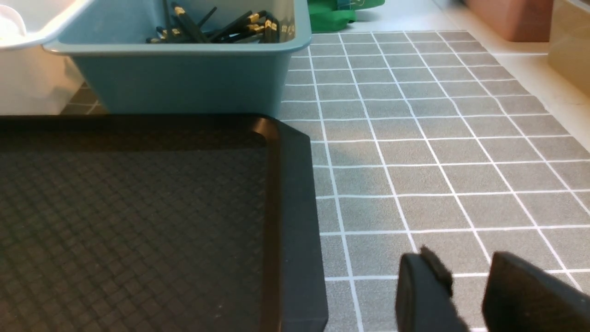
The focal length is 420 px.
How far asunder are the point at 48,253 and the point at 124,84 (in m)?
0.170

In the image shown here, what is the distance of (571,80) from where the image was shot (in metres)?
0.517

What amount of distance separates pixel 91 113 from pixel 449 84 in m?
0.421

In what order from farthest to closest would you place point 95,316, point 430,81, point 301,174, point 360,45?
point 360,45 > point 430,81 > point 301,174 > point 95,316

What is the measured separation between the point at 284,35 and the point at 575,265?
397 millimetres

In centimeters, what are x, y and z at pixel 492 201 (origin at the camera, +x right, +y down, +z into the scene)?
(16.0, 2.3, 35.5)

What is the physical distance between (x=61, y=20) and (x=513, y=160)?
17.71 inches

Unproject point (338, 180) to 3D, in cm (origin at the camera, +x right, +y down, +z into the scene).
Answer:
(3.2, 0.6, 37.6)

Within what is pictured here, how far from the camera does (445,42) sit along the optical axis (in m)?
0.630

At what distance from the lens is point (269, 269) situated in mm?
287

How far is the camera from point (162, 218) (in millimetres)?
331

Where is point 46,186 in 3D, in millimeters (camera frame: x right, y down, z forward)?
(-220, 11, 360)

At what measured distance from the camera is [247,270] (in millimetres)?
291

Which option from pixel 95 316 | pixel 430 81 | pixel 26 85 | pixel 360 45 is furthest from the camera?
pixel 360 45

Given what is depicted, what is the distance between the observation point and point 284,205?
0.302 metres

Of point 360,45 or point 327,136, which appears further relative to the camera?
point 360,45

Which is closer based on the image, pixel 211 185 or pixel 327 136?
pixel 211 185

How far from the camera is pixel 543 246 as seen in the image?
0.317 meters

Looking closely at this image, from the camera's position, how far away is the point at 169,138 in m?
0.415

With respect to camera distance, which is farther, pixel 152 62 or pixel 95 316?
pixel 152 62

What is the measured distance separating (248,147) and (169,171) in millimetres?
77

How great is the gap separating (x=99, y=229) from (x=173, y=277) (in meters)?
0.080

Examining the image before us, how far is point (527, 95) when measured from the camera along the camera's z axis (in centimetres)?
50.2
